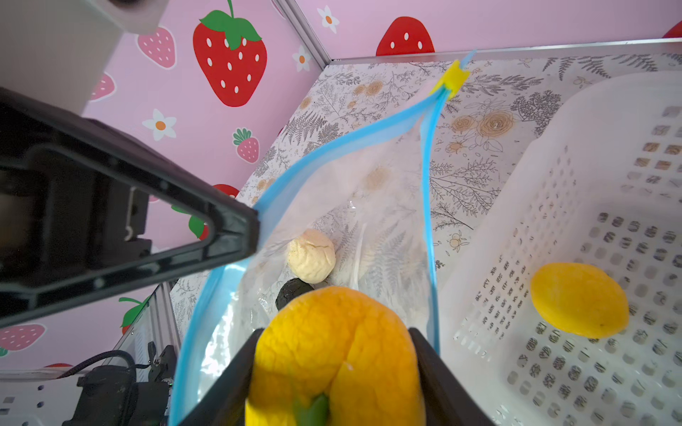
line length the white basket at pixel (x=553, y=176) to the yellow-orange fruit at pixel (x=332, y=365) = 0.214 metres
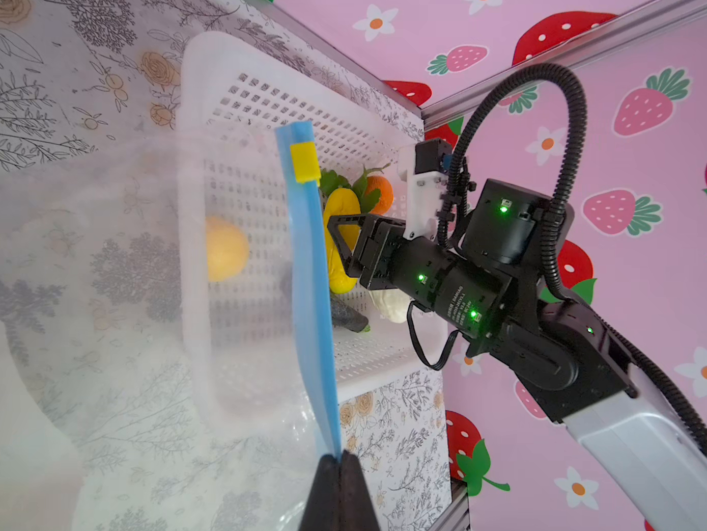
line length pixel (x=330, y=135) to pixel (x=233, y=287) = 0.184 metres
